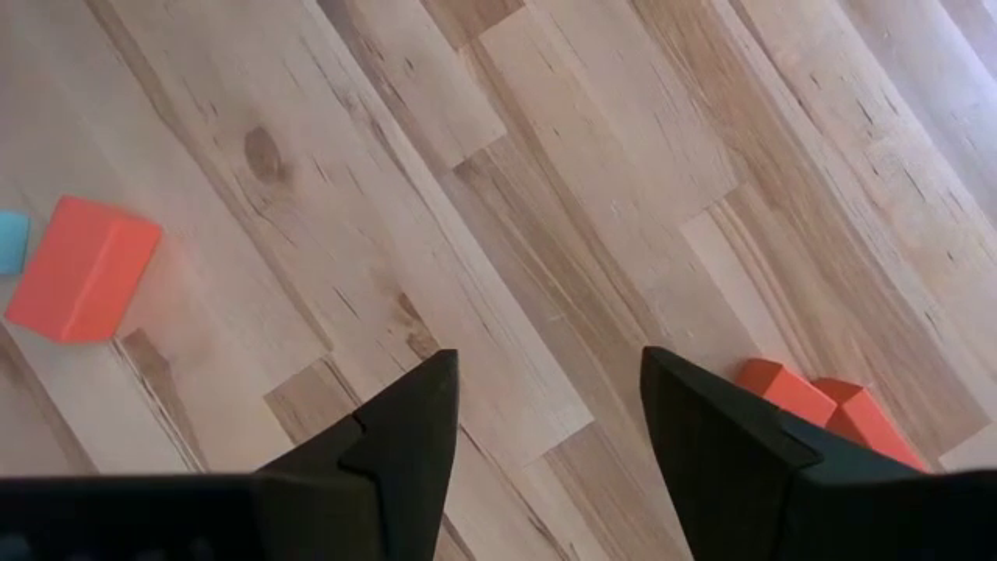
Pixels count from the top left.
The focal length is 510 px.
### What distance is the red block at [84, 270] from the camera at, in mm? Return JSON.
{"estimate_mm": 224}

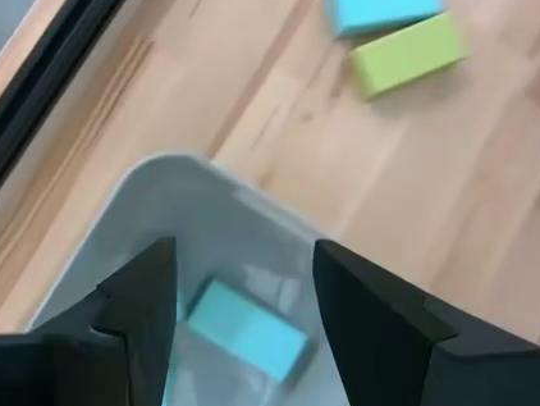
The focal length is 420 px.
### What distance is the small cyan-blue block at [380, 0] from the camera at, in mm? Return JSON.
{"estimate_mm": 240}

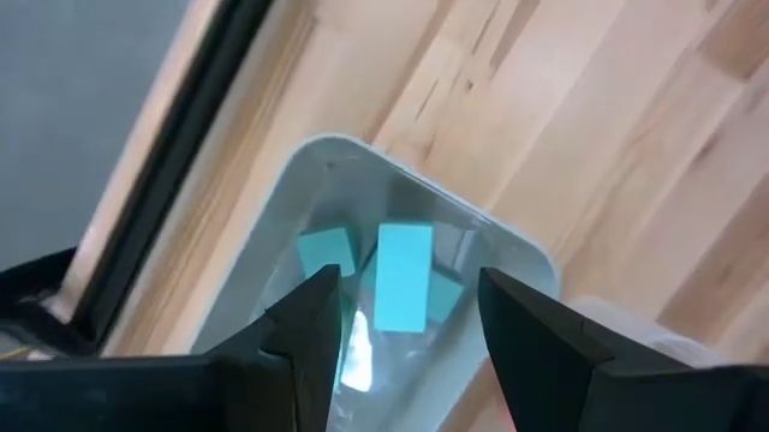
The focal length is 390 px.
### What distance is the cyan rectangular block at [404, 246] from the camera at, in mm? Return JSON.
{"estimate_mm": 211}

